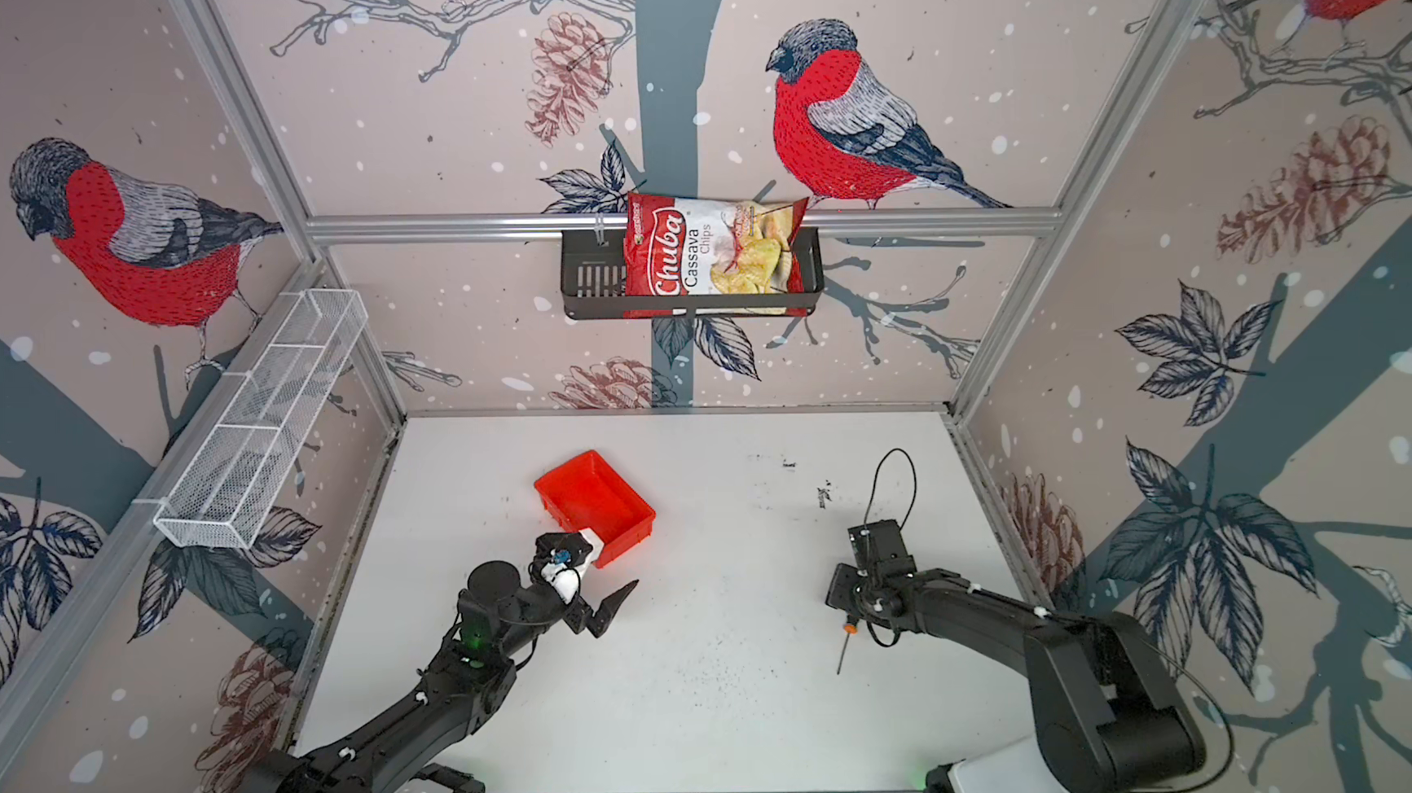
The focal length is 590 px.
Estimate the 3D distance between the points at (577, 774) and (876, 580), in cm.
47.8
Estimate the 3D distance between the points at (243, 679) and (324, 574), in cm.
23.3
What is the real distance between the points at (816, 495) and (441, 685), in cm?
74.6
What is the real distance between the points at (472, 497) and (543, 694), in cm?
38.8
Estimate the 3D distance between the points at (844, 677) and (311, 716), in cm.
78.2
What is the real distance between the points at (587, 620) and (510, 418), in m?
0.623
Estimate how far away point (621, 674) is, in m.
0.883
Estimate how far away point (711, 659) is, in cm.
89.8
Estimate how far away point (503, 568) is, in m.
0.665
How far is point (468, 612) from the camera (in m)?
0.625
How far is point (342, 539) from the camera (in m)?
1.103
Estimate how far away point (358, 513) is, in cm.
113.8
